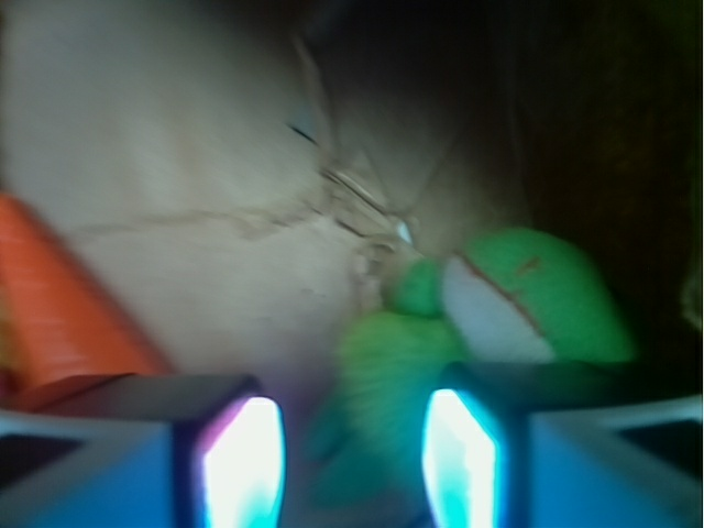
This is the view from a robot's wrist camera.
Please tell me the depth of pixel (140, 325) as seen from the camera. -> Looks like 0.098 m.
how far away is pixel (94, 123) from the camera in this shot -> Somewhere near 0.095 m.
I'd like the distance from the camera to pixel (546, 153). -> Pixel (546, 153) sits about 0.107 m away.
